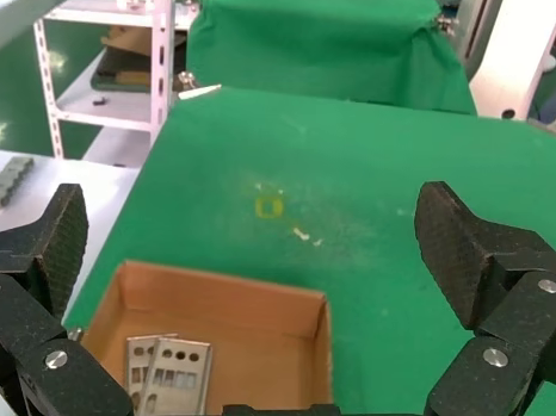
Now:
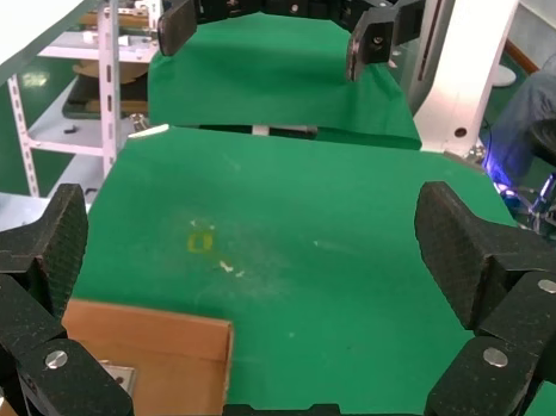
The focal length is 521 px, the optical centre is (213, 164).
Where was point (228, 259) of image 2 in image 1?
[303, 226]
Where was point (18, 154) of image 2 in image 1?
[46, 124]
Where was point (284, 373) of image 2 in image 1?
[383, 355]
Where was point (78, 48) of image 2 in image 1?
[112, 13]
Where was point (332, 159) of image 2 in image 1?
[403, 124]
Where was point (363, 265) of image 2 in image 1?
hidden
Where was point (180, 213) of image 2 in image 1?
[244, 176]
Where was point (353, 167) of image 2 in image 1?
[428, 133]
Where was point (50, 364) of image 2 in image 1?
on the gripper
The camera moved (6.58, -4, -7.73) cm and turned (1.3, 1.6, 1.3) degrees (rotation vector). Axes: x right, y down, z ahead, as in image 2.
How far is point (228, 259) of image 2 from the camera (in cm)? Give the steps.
In image 1: (303, 226)
Lens distortion: small
With the camera's turn undone = (303, 226) rotated by (-1.3, -1.6, -1.3) degrees = (290, 236)
Shift in x = 290 − 228 = 62 px
Pixels from centre = 290 − 213 = 77 px
Depth = (focal length × move right − pixels from centre × move ahead) / shift = (521 × 6.58 − 77 × (-7.73)) / 62 = (3428.18 − (-595.21)) / 62 = 4023.39 / 62 = 64.9 cm
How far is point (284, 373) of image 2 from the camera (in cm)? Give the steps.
In image 1: (383, 355)
Lens distortion: small
With the camera's turn undone = (383, 355) rotated by (-1.3, -1.6, -1.3) degrees = (373, 363)
Shift in x = 373 − 284 = 89 px
Pixels from centre = 373 − 213 = 160 px
Depth = (focal length × move right − pixels from centre × move ahead) / shift = (521 × 6.58 − 160 × (-7.73)) / 89 = (3428.18 − (-1236.8)) / 89 = 4664.98 / 89 = 52.4 cm
